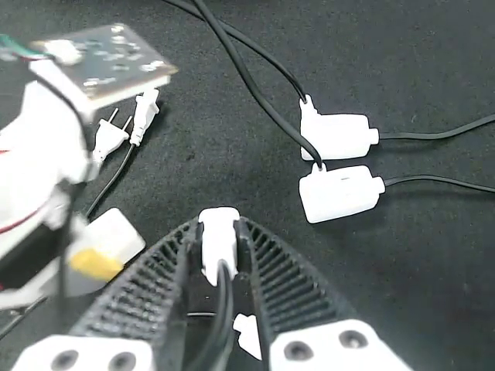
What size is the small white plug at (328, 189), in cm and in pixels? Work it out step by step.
Physical span ≈ 5.6 cm
Opposite edges: (300, 196), (382, 178)
Span in pixels = √((382 - 300)² + (196 - 178)²) = 84 px
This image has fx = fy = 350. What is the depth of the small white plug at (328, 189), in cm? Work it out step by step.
Distance = focal length × physical span / span in pixels = 350 × 5.6 / 84 = 23.3 cm
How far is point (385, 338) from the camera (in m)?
0.213
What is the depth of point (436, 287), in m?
0.222
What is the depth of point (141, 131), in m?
0.282
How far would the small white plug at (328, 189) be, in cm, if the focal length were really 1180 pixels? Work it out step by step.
Distance = focal length × physical span / span in pixels = 1180 × 5.6 / 84 = 78.7 cm
